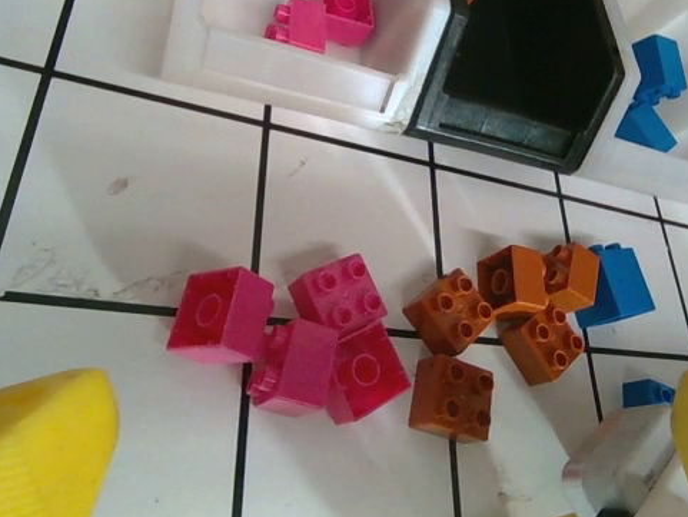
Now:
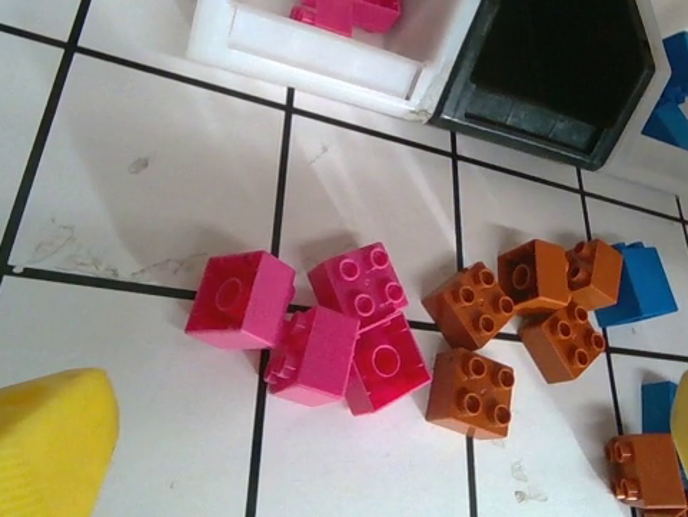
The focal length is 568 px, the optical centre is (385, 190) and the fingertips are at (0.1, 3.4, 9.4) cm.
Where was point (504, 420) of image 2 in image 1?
[484, 423]
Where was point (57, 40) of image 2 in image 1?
[34, 66]
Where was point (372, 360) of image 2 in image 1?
[352, 369]
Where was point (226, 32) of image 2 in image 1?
[201, 52]
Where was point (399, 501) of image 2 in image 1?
[383, 507]
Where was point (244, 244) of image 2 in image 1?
[224, 260]
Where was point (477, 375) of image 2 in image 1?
[456, 380]
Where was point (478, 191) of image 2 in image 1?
[456, 198]
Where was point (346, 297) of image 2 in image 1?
[326, 308]
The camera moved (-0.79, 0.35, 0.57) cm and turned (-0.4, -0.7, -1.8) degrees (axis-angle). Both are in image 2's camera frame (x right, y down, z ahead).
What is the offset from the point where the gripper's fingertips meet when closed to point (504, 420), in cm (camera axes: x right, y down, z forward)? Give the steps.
Same point in image 1: (484, 423)
Lens distortion: small
With the camera's turn undone = (484, 423) rotated by (0.4, 0.7, 1.8) degrees = (484, 422)
Parallax in x = 484 − 504 = -20 px
Pixels from centre = 484 − 385 = 99 px
Depth = (focal length × move right − pixels from centre × move ahead) / parallax = (568 × (-0.79) − 99 × 0.57) / (-20) = (-448.72 − 56.43) / (-20) = -505.15 / (-20) = 25.3 cm
Right of the camera = (x − centre x) × depth / focal length = (504 − 385) × 25.3 / 568 = 5.3 cm
Down from the camera = (y − centre y) × depth / focal length = (420 − 190) × 25.3 / 568 = 10.2 cm
From the fingertips = (right, down, depth) − fingertips = (5.3, 10.2, 25.3) − (0.1, 3.4, 9.4) = (5.2, 6.8, 15.9) cm
Would closing now pinch that exact spot? no
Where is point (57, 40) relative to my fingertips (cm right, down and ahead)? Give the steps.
Same point in image 1: (34, 66)
Lens distortion: small
With the camera's turn undone = (34, 66) rotated by (0.4, 0.7, 1.8) degrees = (47, 52)
Parallax in y = 52 − 40 = 12 px
Pixels from centre = 52 − 190 = -138 px
Depth = (focal length × move down − pixels from centre × move ahead) / parallax = (568 × 0.35 − (-138) × 0.57) / 12 = (198.8 − (-78.66)) / 12 = 277.46 / 12 = 23.1 cm
Right of the camera = (x − centre x) × depth / focal length = (57 − 385) × 23.1 / 568 = -13.3 cm
Down from the camera = (y − centre y) × depth / focal length = (40 − 190) × 23.1 / 568 = -6.1 cm
From the fingertips = (right, down, depth) − fingertips = (-13.3, -6.1, 23.1) − (0.1, 3.4, 9.4) = (-13.4, -9.5, 13.7) cm
Would closing now pinch that exact spot? no
